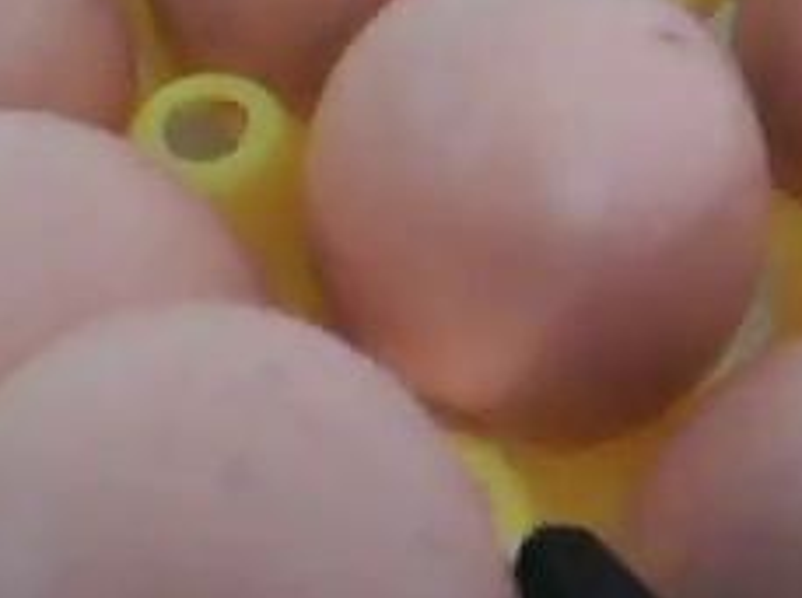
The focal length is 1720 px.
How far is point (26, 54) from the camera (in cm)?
17.0
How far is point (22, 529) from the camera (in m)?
0.096
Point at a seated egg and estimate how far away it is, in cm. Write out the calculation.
Pixel: (534, 183)
Edge pixels: (358, 39), (724, 344)
Size in pixels = √((724 − 358)² + (344 − 39)²) = 476 px
Physical size ≈ 4.2 cm
Depth = focal length × physical size ÷ size in pixels = 1720 × 4.2 ÷ 476 = 15.2 cm
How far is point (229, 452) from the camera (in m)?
0.096
